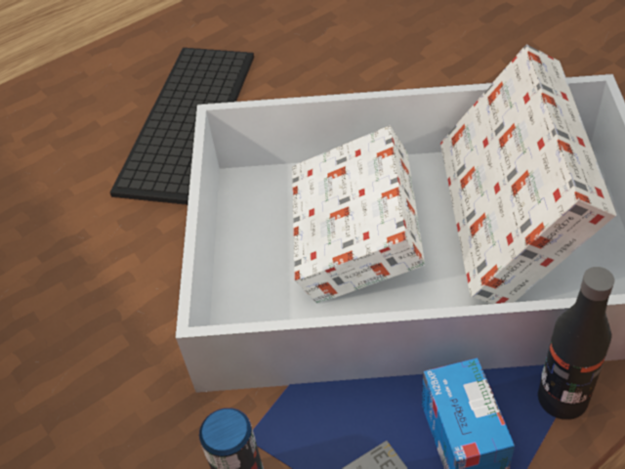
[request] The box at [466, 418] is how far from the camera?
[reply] Approximately 0.873 meters
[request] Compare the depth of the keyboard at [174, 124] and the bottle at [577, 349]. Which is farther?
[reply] The keyboard
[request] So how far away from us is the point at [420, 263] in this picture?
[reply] Approximately 1.025 meters
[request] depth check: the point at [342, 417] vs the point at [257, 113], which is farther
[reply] The point at [257, 113]
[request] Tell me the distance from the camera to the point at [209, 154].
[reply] Approximately 1.180 meters
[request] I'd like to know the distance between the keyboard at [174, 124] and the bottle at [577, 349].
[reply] Approximately 0.751 meters
